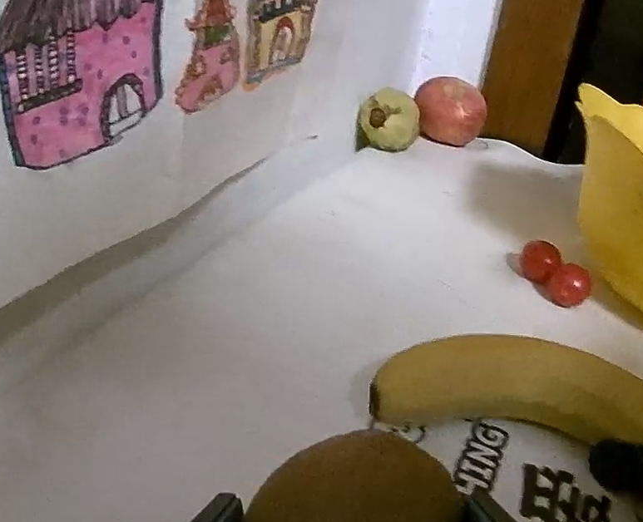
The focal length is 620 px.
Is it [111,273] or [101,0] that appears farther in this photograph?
[111,273]

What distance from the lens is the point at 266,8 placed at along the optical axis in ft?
0.958

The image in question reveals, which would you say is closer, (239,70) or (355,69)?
(239,70)

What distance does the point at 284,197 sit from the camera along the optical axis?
0.386m

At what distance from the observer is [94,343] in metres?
0.236

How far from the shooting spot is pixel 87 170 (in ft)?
0.696

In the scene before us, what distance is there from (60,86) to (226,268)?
135 millimetres

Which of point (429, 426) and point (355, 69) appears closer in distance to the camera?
point (429, 426)

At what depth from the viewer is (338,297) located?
29.8 cm

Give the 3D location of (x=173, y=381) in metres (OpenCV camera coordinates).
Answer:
(-0.056, 0.044, 0.226)

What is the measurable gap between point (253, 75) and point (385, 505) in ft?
0.765

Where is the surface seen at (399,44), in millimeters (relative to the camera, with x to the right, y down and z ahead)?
(67, -195, 525)

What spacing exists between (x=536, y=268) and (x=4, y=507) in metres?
0.290

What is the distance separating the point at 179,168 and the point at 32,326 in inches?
3.60

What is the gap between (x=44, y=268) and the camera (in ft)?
0.658

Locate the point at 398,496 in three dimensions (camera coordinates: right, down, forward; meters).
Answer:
(0.017, 0.051, 0.127)

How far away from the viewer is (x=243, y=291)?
0.287 meters

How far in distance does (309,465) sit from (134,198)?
14.5 cm

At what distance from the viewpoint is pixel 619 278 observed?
31.5 cm

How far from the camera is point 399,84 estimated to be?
0.557 m

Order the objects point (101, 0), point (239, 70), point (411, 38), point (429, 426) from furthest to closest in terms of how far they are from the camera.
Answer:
point (411, 38), point (239, 70), point (429, 426), point (101, 0)

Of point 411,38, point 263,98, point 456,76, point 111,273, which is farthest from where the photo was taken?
point 456,76

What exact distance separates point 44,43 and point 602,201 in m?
0.283
